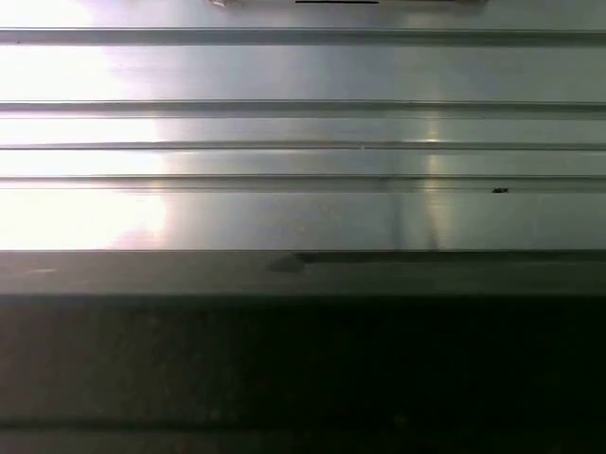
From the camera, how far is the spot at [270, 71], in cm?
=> 20.1 cm
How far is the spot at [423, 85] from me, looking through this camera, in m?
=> 0.202 m
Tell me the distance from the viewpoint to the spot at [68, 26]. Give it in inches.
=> 7.9 in
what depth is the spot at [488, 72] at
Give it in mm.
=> 202 mm
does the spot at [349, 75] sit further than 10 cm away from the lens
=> yes
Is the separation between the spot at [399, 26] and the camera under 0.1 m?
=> no
